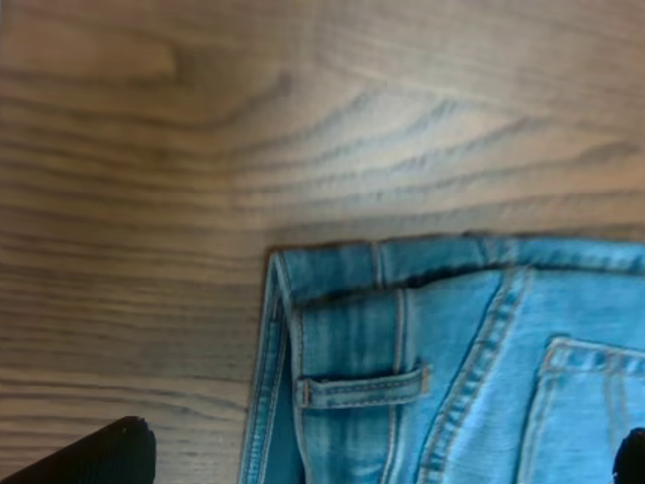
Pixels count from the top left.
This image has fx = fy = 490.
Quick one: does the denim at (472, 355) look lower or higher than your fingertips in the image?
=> Higher
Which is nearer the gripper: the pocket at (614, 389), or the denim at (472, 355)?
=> The denim
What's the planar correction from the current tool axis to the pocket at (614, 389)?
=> 9.9 cm right and 6.8 cm down
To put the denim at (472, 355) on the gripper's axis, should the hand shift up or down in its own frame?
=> Down
